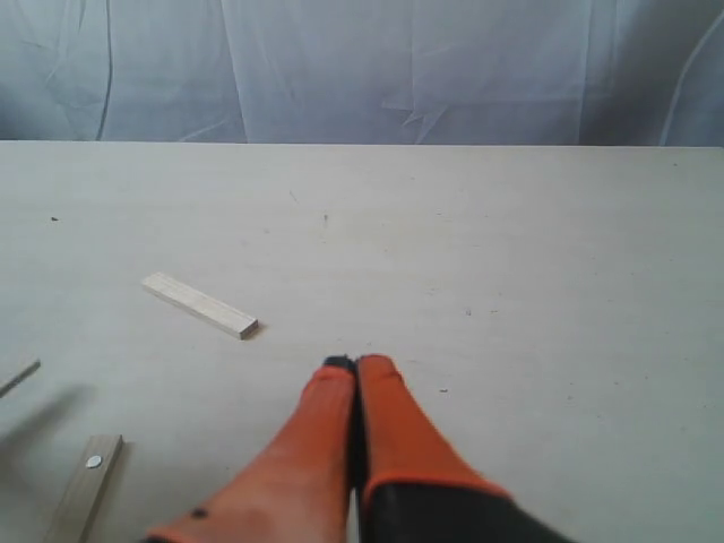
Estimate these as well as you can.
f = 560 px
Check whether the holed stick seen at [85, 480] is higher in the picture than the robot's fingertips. no
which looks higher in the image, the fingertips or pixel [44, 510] the fingertips
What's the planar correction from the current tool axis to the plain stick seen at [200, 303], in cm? 11.5 cm to the left, 11.1 cm down
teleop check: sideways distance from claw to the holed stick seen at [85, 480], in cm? 14.6 cm to the left
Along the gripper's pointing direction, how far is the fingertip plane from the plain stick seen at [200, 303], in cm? ~27.4 cm
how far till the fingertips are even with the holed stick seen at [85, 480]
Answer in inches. ~5.6 in
